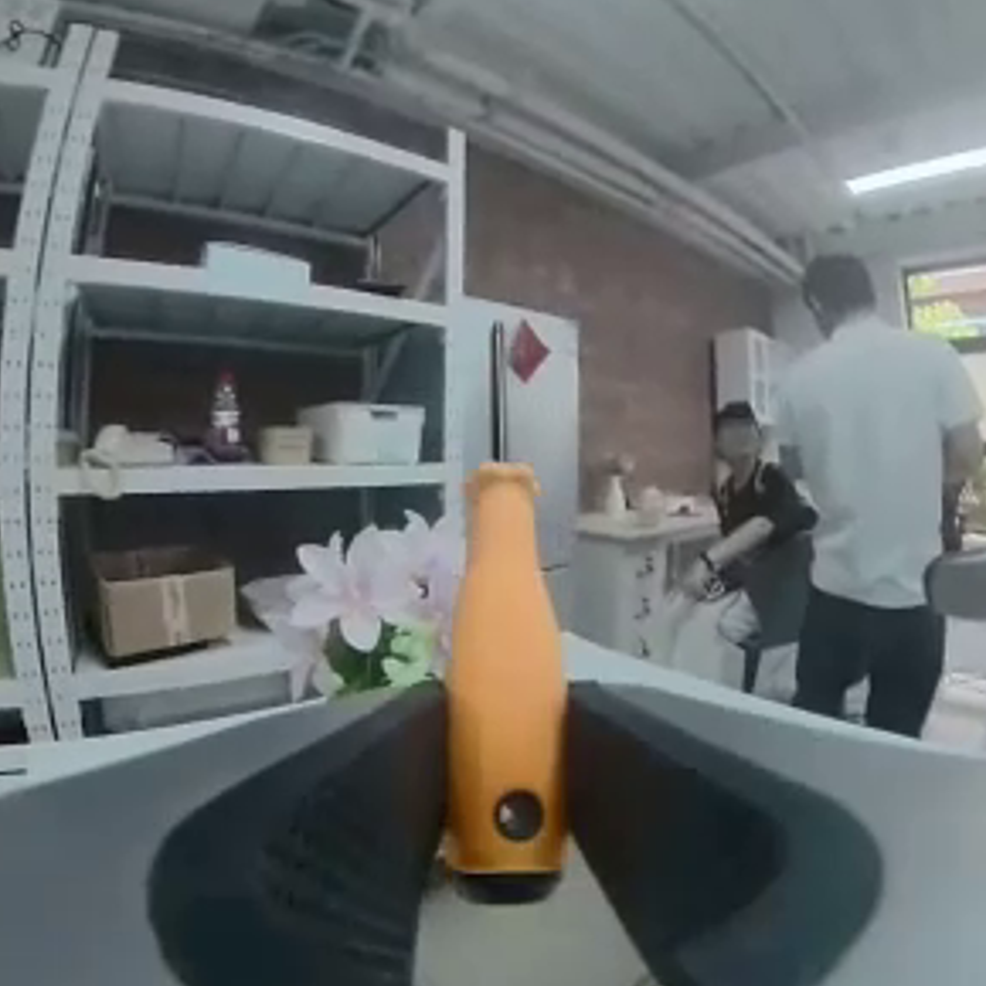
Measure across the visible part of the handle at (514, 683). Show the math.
Physical size ≈ 2.5 cm
Edges: (443, 683), (566, 683)
Size in pixels = 566 - 443 = 123 px
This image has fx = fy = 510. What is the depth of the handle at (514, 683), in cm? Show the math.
Distance from the camera = focal length * physical size / size in pixels = 510 * 2.5 / 123 = 10.4 cm
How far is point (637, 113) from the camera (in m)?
2.49
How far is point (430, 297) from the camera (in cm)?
149.1
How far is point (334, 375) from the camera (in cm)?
178.9
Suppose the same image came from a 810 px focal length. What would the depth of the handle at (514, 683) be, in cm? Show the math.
Distance from the camera = focal length * physical size / size in pixels = 810 * 2.5 / 123 = 16.5 cm
